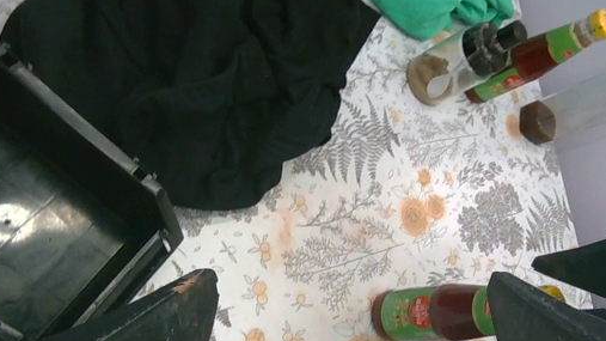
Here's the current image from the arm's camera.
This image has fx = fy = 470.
Input: When listing objects in order starting from the image's left edge, does the amber bottle @ (446, 311) come after or before the gripper?
A: before
B: after
Output: B
Input: For the slowest grab of the black tray @ (80, 225), should the gripper parked at the left or right edge of the picture be used?
A: right
B: left
Output: A
